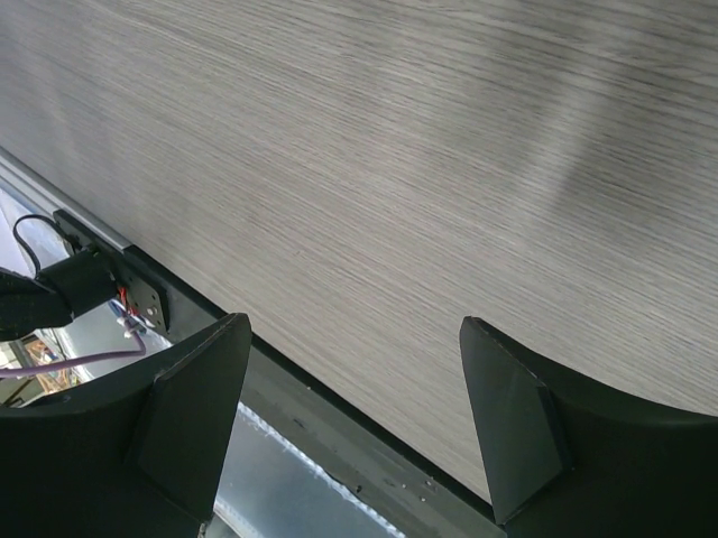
Of the surface at x=383, y=128 and the surface at x=223, y=500, the camera is farther from the surface at x=223, y=500.
The surface at x=296, y=260 appears at a camera distance of 30 cm.
The picture puts the surface at x=288, y=307 at a depth of 34 cm.
